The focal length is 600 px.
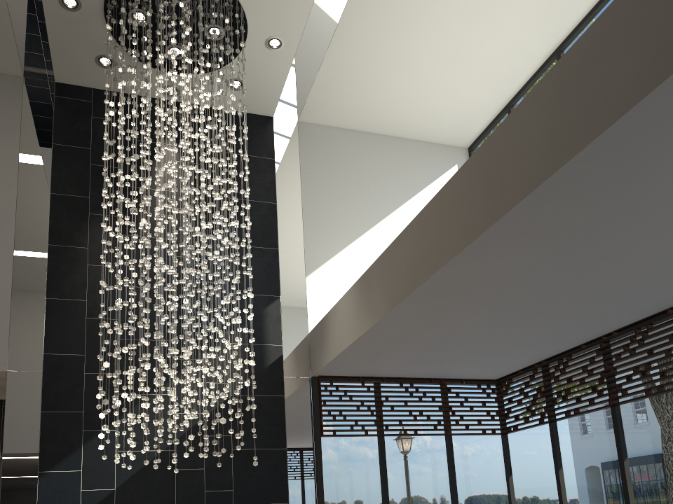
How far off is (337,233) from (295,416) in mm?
2237

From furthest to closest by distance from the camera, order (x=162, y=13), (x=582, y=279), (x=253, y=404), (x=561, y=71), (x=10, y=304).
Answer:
(x=162, y=13) → (x=10, y=304) → (x=253, y=404) → (x=582, y=279) → (x=561, y=71)

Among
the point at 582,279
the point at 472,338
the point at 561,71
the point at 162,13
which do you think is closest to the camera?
the point at 561,71

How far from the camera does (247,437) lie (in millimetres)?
5887

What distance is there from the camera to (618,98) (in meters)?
2.66

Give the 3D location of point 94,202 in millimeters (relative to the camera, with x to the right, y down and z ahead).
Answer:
(-2472, -485, 6447)

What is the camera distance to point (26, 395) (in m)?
5.42

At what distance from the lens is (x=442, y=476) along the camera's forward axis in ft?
20.9

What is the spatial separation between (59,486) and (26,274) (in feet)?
6.81

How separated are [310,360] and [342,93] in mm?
3019

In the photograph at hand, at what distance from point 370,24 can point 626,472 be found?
4827 mm

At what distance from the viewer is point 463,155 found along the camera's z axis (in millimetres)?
8363

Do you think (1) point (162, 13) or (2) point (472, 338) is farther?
(1) point (162, 13)

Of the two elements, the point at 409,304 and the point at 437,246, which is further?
the point at 409,304

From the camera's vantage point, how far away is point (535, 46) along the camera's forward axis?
690cm

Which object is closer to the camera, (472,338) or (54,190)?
(472,338)

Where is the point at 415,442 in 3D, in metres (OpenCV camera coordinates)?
(0.88, 2.08, 6.44)

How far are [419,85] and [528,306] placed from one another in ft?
11.4

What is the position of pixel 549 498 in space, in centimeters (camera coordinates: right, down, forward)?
(223, 252, 591)

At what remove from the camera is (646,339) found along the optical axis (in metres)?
5.09

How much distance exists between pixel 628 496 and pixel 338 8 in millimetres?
5165

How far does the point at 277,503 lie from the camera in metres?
5.69

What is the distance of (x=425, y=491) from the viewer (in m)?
6.23
